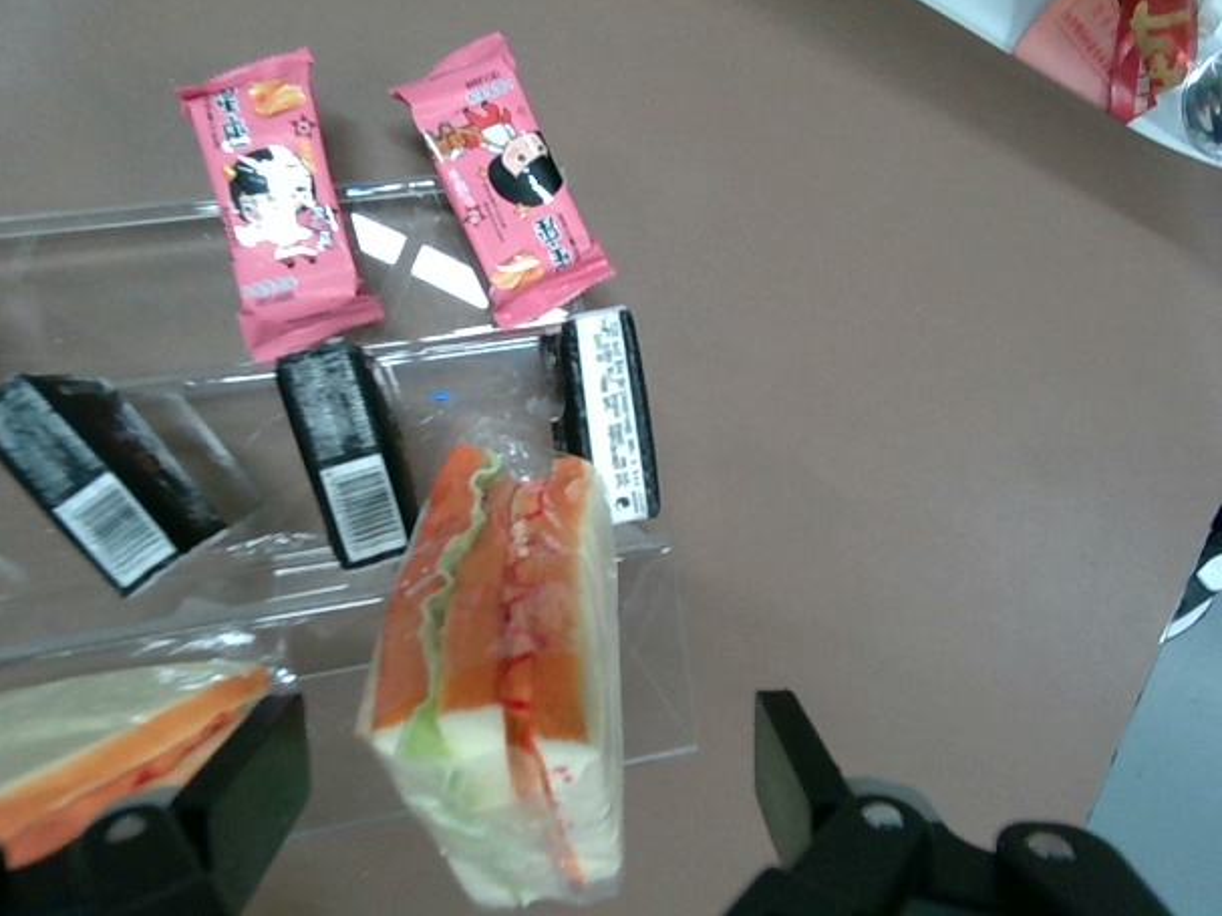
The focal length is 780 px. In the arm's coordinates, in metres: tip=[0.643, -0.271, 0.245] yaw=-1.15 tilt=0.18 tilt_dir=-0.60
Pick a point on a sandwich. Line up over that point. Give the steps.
Sandwich: pixel (502, 655)
Spot straight below the gripper: (538, 700)
Offset right in the image: about -0.006 m
Offset up in the image: about 0.006 m
Image right, in the arm's axes = (cos(yaw), sin(yaw)) = (cos(-1.15), sin(-1.15)) = (0.408, -0.913)
Image up, in the arm's axes = (-sin(yaw), cos(yaw)) = (0.913, 0.408)
Move = offset right * image right + offset up * image up = -0.006 * (0.408, -0.913) + 0.006 * (0.913, 0.408) = (0.003, 0.008) m
Target = tip + move = (0.643, -0.271) + (0.003, 0.008) = (0.646, -0.263) m
Distance to move = sqrt(0.003^2 + 0.008^2) = 0.009 m
Lined up before moving (within 0.02 m)? 0.009 < 0.02, so yes
